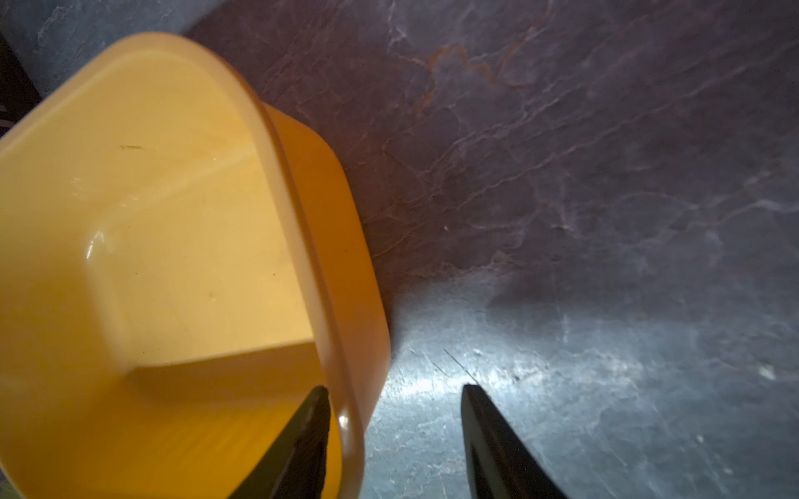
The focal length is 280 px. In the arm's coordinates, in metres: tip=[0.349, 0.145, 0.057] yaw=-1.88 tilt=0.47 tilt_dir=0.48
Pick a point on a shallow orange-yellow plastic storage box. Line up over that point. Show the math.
Shallow orange-yellow plastic storage box: pixel (189, 298)
Going straight down, the gripper lands at: (396, 403)
Offset right in the image ≈ -0.154 m
Offset up in the image ≈ 0.004 m
Image right, in the arm's axes = (cos(yaw), sin(yaw)) = (cos(-1.88), sin(-1.88)) = (-0.304, -0.953)
Image up, in the arm's axes = (-sin(yaw), cos(yaw)) = (0.953, -0.304)
Move = offset right * image right + offset up * image up = -0.154 * (-0.304, -0.953) + 0.004 * (0.953, -0.304) = (0.051, 0.146) m
New position = tip + move = (0.349, 0.145) + (0.051, 0.146) = (0.400, 0.291) m
Length of the move = sqrt(0.051^2 + 0.146^2) = 0.155 m
Already lined up (within 0.02 m)? 0.155 >= 0.02, so no
